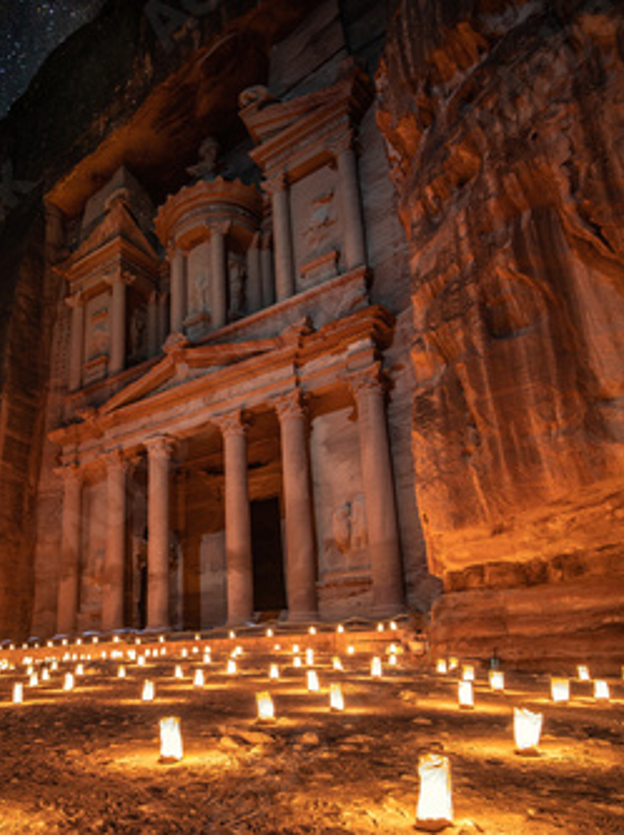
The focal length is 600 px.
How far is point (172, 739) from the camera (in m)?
2.947
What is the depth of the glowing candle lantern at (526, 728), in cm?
297.1
